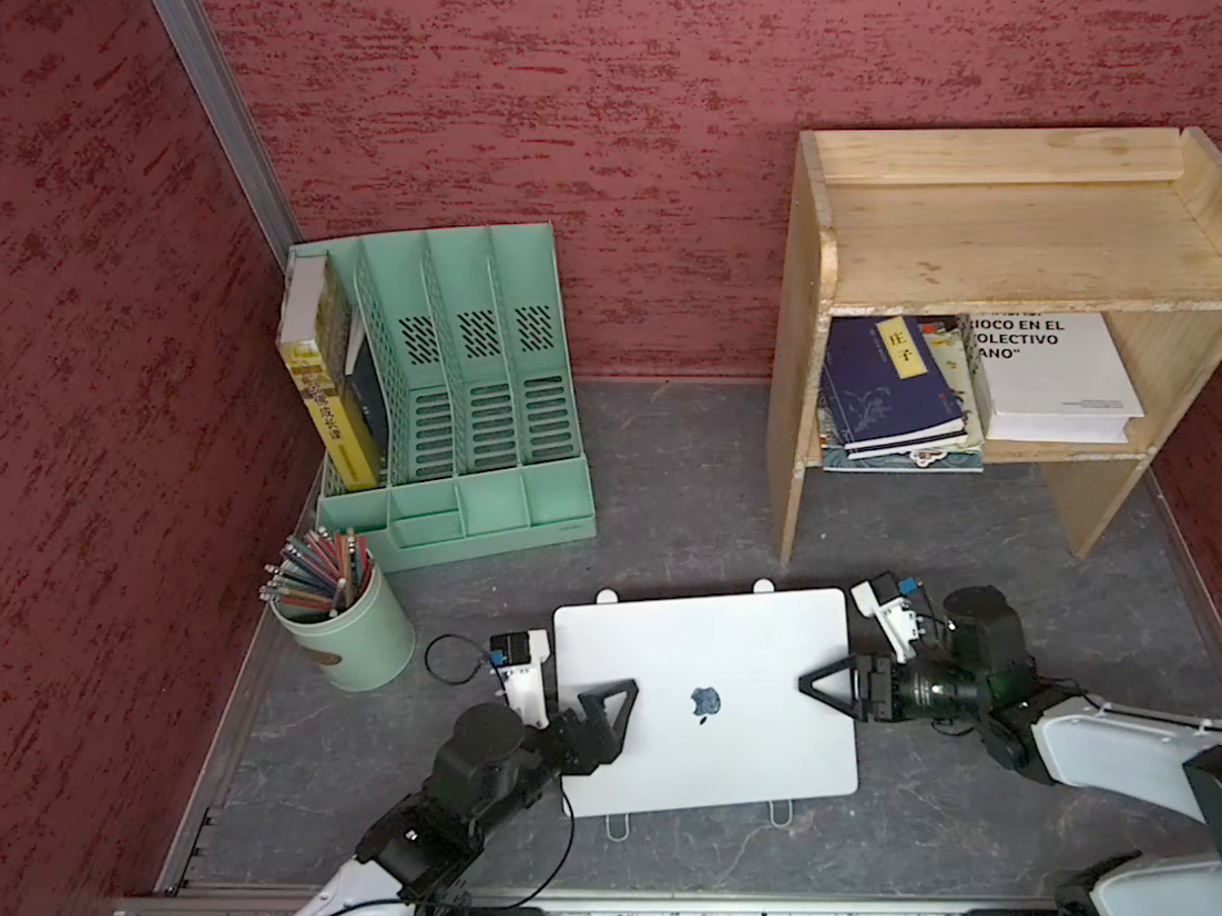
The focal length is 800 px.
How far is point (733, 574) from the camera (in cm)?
102.1
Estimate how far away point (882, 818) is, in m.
0.838
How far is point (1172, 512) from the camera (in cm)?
114.8
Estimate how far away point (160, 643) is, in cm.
84.0
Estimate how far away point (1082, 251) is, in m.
0.752
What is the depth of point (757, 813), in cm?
83.0
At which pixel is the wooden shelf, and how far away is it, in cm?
(1175, 245), 75.8 cm
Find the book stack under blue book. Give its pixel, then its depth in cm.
(968, 457), 86.3 cm
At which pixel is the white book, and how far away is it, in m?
(1045, 376), 0.894 m
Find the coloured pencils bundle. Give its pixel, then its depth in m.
(317, 573), 0.865 m
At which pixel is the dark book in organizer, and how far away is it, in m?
(364, 376), 1.015 m
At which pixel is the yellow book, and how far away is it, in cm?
(303, 321), 91.3 cm
